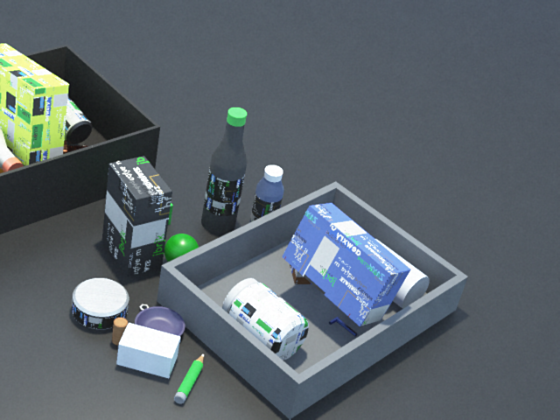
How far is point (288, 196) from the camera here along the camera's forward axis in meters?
2.01

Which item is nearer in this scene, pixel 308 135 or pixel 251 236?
pixel 251 236

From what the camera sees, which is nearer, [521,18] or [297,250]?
[297,250]

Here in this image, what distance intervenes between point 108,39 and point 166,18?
172 mm

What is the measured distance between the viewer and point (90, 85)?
2035 mm

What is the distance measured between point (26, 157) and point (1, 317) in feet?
1.01

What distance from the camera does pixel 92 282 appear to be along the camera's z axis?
66.82 inches

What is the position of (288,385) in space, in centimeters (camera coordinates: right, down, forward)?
(1.2, 24.9, 156.7)

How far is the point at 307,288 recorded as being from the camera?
182.0 cm

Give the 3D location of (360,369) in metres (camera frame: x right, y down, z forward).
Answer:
(0.124, 0.244, 1.686)

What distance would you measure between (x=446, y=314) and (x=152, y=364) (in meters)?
0.51

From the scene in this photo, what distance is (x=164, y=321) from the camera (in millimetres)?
1701

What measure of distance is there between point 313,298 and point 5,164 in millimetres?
544

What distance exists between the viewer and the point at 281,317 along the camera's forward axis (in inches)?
64.45

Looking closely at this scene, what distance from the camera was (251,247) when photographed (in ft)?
6.01

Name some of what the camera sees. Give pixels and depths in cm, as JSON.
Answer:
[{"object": "jar", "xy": [267, 317], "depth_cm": 164.0}, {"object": "can", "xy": [99, 303], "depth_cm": 166.4}]

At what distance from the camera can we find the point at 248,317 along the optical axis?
1652 millimetres

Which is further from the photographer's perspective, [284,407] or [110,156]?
[110,156]
